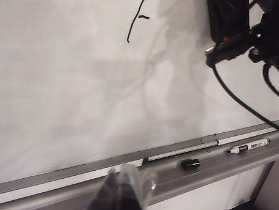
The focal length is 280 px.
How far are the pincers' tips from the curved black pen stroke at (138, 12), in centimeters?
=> It's 27.4 centimeters.
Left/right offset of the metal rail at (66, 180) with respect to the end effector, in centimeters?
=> Should be 11.0 centimeters left.
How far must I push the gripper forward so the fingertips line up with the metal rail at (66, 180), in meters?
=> Something like 0.221 meters.
